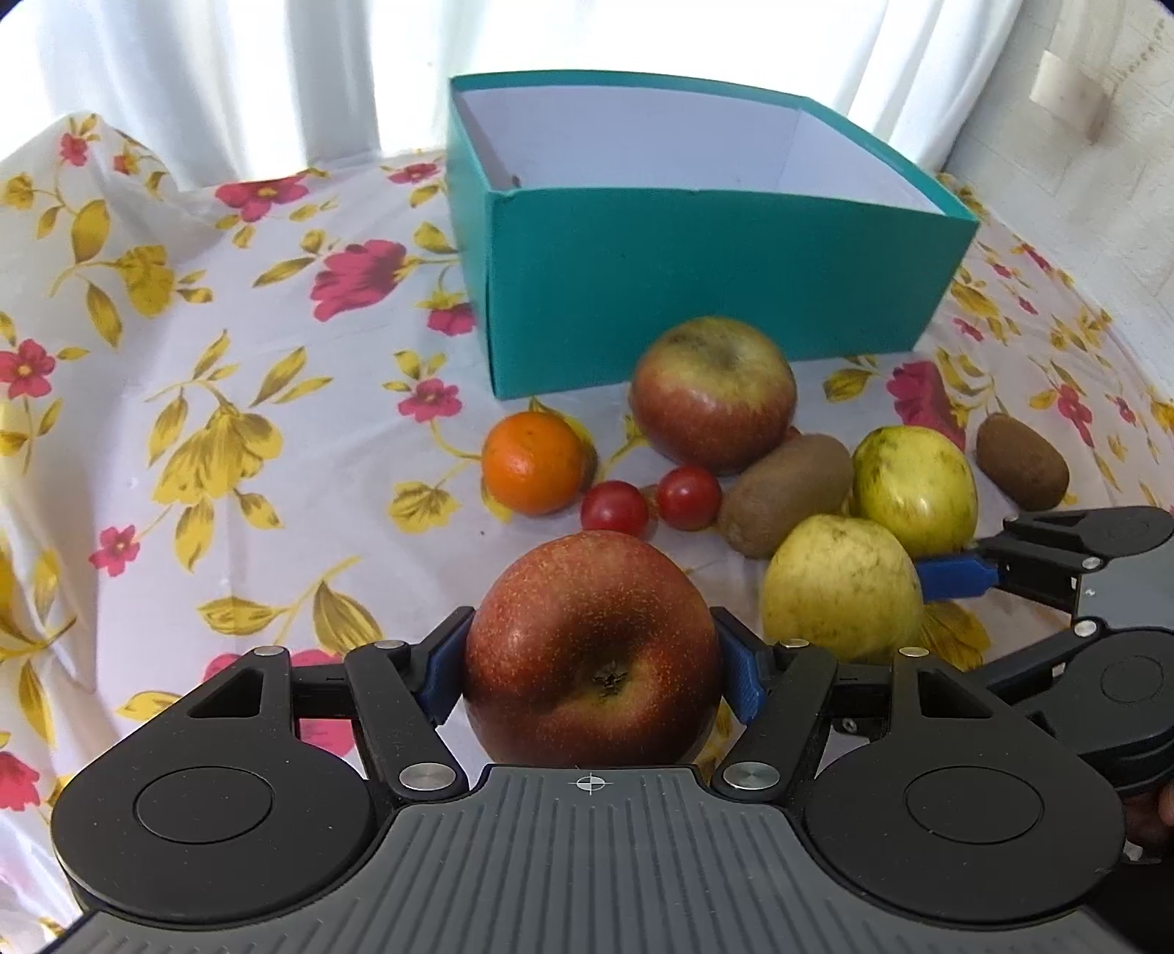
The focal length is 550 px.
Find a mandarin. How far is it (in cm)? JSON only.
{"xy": [536, 463], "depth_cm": 20.3}
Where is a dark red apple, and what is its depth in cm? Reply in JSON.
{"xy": [591, 654], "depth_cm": 10.3}
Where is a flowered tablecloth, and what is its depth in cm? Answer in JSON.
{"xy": [184, 441], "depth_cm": 22.9}
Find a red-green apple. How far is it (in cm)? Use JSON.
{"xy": [714, 393], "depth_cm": 20.2}
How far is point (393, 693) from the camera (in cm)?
8.0
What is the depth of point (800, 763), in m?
0.06
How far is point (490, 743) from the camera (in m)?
0.11
